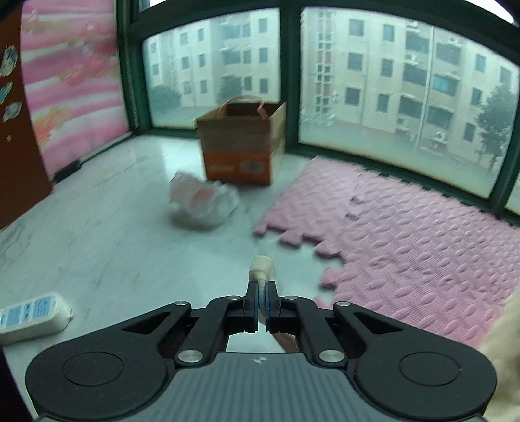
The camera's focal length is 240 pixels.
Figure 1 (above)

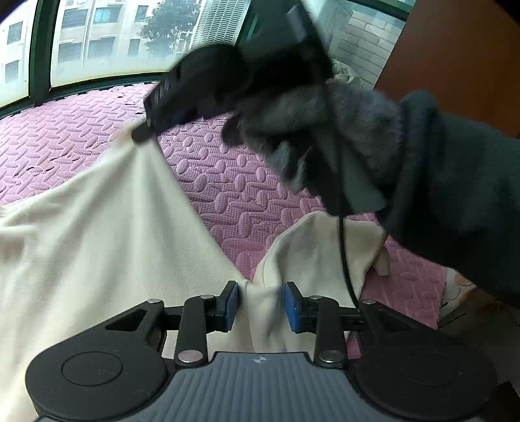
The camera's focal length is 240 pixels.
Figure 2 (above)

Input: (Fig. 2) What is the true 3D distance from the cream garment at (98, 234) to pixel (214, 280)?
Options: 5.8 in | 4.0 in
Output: 4.0 in
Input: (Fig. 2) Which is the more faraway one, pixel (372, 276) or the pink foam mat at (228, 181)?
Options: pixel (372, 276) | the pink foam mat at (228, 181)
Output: the pink foam mat at (228, 181)
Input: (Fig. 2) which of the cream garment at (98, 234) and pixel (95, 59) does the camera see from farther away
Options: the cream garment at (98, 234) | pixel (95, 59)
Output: pixel (95, 59)
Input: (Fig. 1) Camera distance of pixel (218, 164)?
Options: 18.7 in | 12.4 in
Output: 18.7 in
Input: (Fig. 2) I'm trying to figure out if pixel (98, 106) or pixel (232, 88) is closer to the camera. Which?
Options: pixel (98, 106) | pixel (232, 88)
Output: pixel (232, 88)
